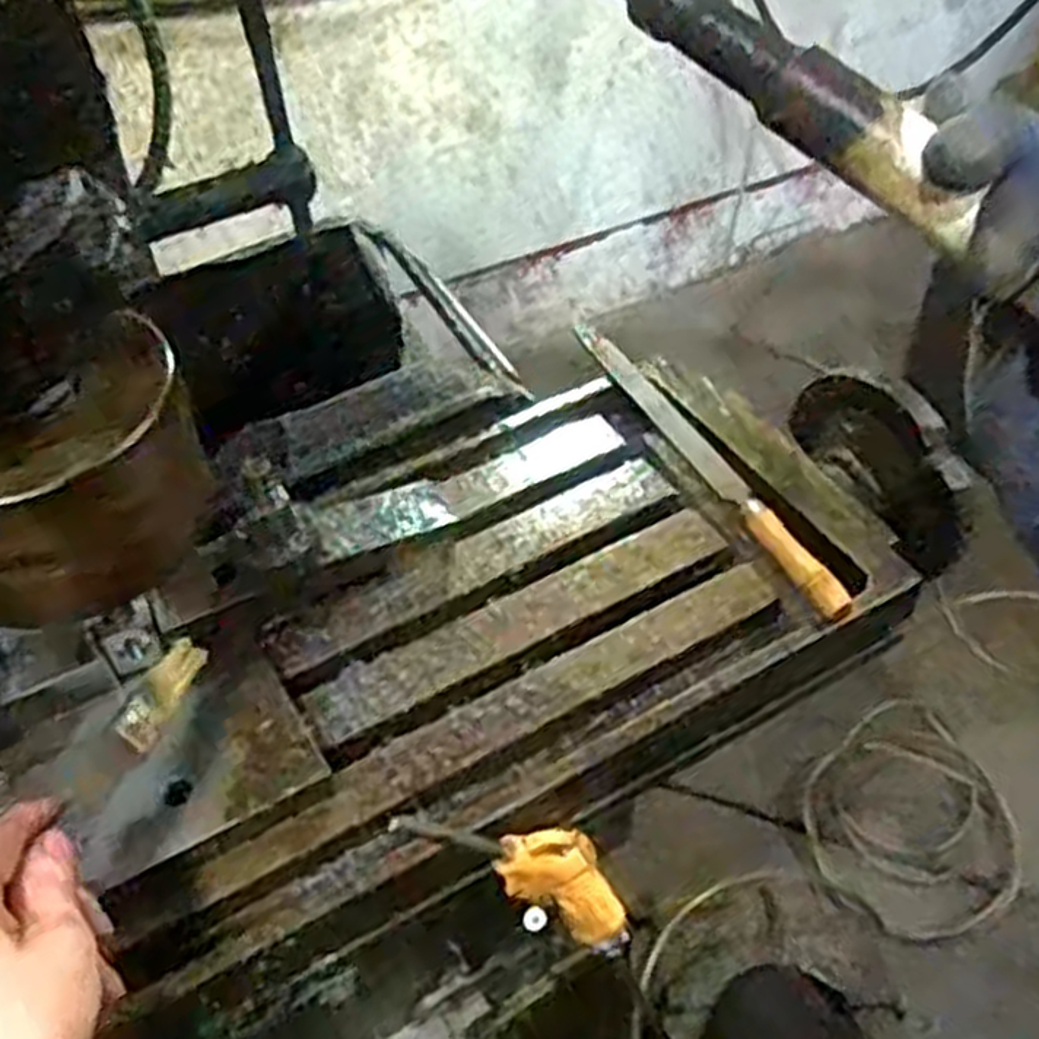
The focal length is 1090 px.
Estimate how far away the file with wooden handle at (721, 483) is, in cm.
65.1
